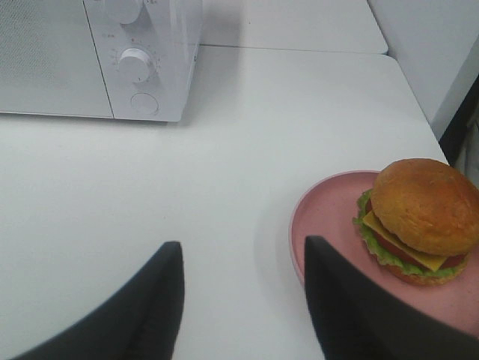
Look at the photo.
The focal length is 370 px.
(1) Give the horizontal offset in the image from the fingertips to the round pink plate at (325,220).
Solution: right: 10 centimetres
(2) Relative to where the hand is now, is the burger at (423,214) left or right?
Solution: right
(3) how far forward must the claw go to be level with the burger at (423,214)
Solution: 20 centimetres
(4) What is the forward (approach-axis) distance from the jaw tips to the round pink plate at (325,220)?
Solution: 27 centimetres
